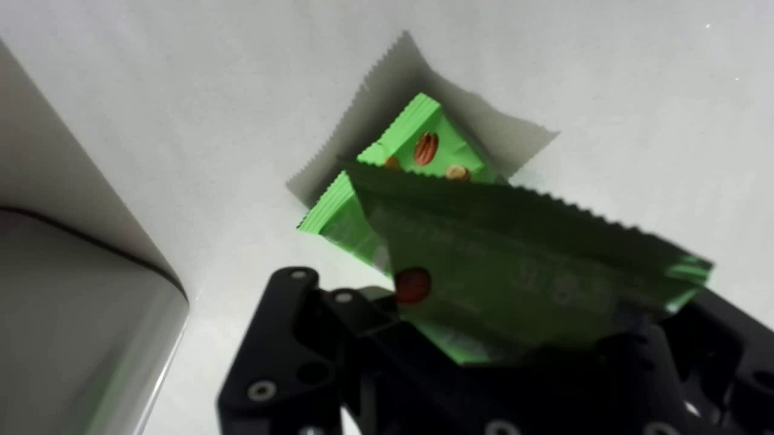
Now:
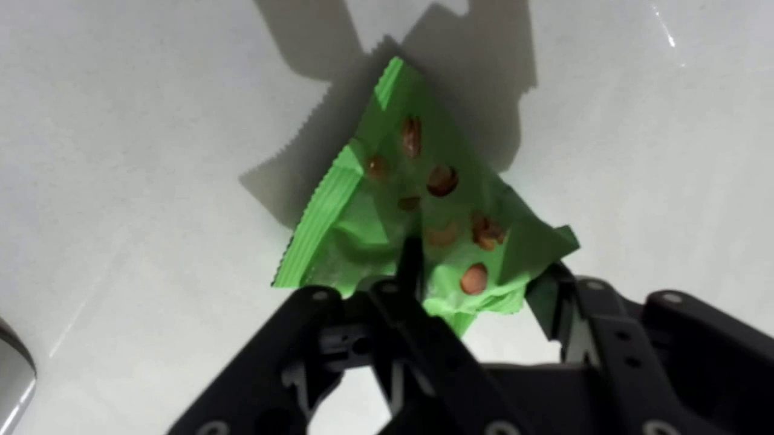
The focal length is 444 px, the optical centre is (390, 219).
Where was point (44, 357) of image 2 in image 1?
[193, 300]
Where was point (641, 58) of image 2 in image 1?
[660, 111]
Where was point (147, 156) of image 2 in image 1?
[288, 167]
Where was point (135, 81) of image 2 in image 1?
[289, 119]
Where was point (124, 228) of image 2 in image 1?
[265, 215]
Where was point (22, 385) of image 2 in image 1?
[183, 319]
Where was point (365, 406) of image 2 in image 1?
hidden
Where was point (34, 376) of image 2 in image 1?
[188, 312]
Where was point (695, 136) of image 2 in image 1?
[704, 170]
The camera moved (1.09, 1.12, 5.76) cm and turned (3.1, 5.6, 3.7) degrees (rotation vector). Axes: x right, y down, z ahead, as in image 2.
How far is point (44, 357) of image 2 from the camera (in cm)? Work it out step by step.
In image 1: (193, 300)
Lens distortion: small
With the camera's turn undone = (193, 300) rotated by (-3.1, -5.6, -3.7) degrees = (143, 345)
Shift in x = 143 - 44 = 99 px
Pixels from centre = 143 - 390 = -247 px
Depth = (focal length * move right - pixels from centre * move ahead) / shift = (444 * 1.09 - (-247) * 5.76) / 99 = (483.96 - (-1422.72)) / 99 = 1906.68 / 99 = 19.3 cm
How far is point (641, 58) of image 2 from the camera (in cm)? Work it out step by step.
In image 1: (660, 111)
Lens distortion: small
With the camera's turn undone = (660, 111) rotated by (-3.1, -5.6, -3.7) degrees = (595, 126)
Shift in y = 126 - 58 = 68 px
Pixels from centre = 126 - 219 = -93 px
Depth = (focal length * move down - pixels from centre * move ahead) / shift = (444 * 1.12 - (-93) * 5.76) / 68 = (497.28 - (-535.68)) / 68 = 1032.96 / 68 = 15.2 cm
